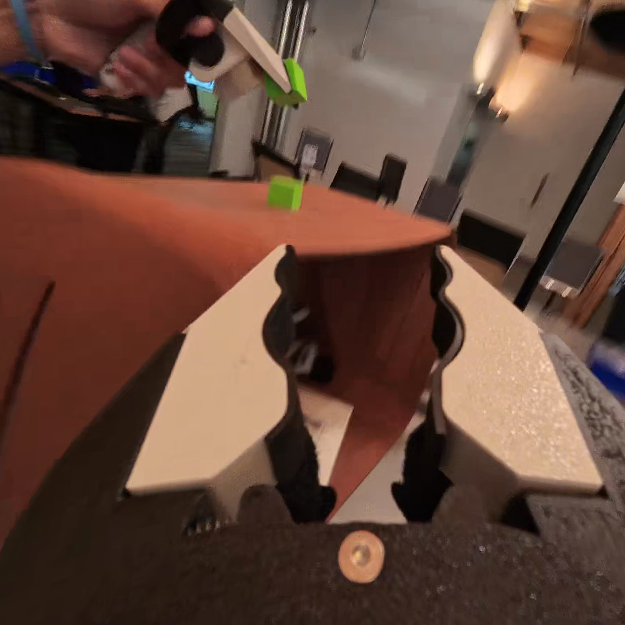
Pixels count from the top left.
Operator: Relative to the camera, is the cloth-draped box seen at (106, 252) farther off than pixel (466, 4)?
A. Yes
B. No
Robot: B
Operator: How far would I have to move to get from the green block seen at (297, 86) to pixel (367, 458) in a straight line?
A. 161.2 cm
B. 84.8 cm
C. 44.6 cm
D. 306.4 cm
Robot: C
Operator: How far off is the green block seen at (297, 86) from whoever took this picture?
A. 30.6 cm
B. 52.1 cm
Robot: A
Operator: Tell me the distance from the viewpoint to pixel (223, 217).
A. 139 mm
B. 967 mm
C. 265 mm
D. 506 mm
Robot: C
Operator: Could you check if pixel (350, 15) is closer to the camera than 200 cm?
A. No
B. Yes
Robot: A
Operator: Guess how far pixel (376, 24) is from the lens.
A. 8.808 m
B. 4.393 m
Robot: B
